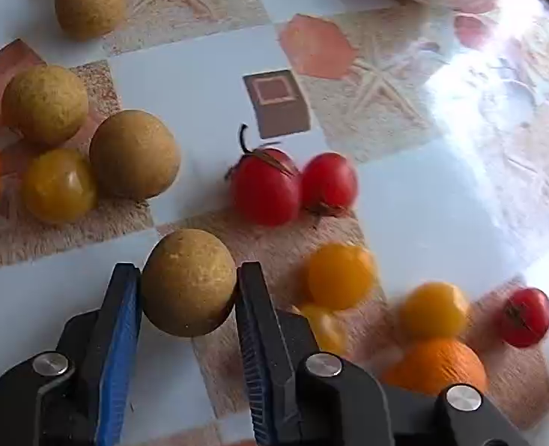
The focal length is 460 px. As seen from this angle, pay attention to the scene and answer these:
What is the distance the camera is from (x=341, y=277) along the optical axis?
13.5cm

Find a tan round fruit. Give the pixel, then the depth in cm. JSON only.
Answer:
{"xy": [189, 282], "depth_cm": 10.7}

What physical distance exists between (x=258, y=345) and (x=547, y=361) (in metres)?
0.147

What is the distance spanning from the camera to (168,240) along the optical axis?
0.370ft

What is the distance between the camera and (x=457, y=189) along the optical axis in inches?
6.75

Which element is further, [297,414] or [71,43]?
[71,43]

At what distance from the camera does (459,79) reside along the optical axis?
185 mm

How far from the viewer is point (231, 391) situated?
13.5 cm

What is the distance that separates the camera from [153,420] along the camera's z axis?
127mm

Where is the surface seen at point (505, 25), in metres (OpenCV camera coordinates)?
(0.126, -0.096, 0.206)

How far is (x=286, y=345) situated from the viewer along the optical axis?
0.309 ft

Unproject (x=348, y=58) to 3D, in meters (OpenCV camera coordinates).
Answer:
(0.031, -0.063, 0.172)

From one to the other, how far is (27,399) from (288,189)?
0.299ft

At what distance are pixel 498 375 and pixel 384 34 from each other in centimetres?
14.5

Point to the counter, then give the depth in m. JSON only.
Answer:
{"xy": [447, 172], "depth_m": 0.172}

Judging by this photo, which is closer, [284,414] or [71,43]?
[284,414]

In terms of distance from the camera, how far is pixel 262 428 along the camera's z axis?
79 millimetres

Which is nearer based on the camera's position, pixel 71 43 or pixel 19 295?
pixel 19 295

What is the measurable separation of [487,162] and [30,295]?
0.583 ft
